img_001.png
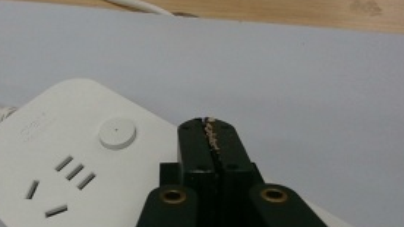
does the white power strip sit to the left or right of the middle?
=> left
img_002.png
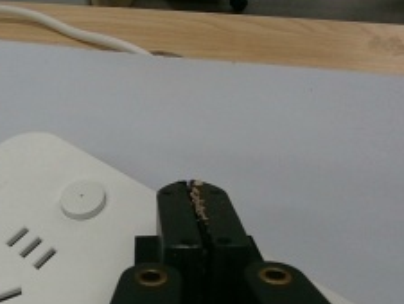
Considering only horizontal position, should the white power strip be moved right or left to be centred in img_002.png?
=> right
